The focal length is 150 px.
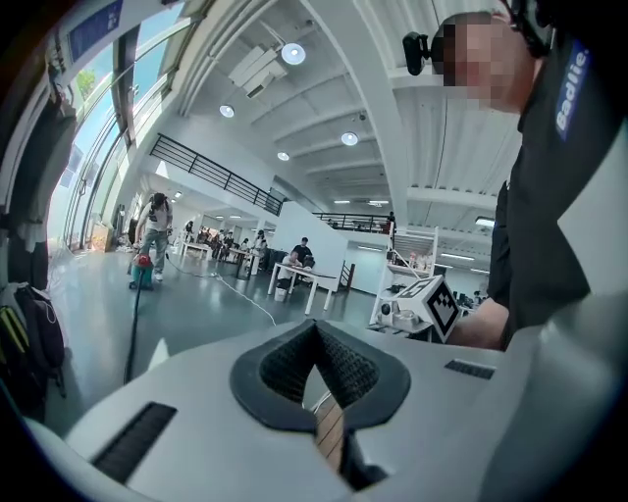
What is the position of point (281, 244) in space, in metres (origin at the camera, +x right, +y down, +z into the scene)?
(-1.428, -0.241, 6.614)

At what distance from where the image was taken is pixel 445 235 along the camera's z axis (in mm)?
3154

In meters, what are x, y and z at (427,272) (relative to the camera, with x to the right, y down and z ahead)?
(1.370, 0.266, 1.493)

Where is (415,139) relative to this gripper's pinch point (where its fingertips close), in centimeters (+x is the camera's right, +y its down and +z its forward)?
(123.5, -138.8, 120.6)

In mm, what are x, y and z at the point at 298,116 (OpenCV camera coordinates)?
(-525, -5145, 4498)

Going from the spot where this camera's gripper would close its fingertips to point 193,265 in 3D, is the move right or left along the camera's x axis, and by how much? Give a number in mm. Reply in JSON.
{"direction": "left", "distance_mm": 3450}

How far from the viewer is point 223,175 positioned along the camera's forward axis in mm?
4962

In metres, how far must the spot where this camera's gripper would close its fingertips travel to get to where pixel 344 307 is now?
3.869

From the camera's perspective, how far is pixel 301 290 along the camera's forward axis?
440.9 centimetres

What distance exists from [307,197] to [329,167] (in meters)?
2.501

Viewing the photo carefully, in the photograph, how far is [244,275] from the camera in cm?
442.6

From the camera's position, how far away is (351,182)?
786.9 centimetres

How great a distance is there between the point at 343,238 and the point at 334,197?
18.318ft

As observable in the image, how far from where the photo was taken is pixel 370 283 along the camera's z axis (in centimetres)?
635.6

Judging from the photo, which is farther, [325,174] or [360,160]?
[325,174]

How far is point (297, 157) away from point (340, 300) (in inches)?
278.17

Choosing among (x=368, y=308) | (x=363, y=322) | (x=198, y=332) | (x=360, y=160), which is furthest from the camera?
(x=360, y=160)

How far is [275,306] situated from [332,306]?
1505mm

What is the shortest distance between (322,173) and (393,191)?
6.565 meters

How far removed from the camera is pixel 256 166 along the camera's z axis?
6.069 metres

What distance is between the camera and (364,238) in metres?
6.323

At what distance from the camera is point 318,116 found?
4362mm

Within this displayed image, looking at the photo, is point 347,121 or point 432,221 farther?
point 347,121

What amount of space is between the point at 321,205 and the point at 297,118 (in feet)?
19.738

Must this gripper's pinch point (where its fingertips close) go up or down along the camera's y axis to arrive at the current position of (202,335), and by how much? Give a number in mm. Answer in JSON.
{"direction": "down", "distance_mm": 777}

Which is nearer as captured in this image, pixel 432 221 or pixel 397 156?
pixel 397 156

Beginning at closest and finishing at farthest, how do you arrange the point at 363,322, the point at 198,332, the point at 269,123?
the point at 198,332 → the point at 363,322 → the point at 269,123
